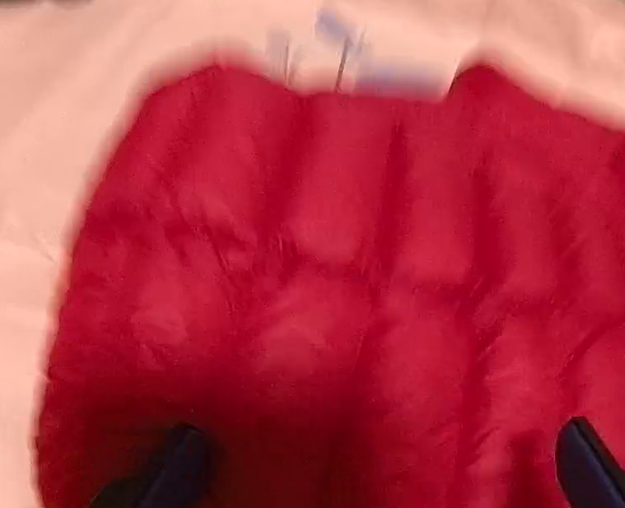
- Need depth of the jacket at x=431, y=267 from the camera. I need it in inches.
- ~6.6 in
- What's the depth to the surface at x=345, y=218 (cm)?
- ~16.5 cm
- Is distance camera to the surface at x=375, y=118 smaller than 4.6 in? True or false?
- false
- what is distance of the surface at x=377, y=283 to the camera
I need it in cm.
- ~16.1 cm
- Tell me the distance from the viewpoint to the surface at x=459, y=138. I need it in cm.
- ~21.6 cm
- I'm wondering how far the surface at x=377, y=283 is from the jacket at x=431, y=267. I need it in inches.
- ~0.8 in
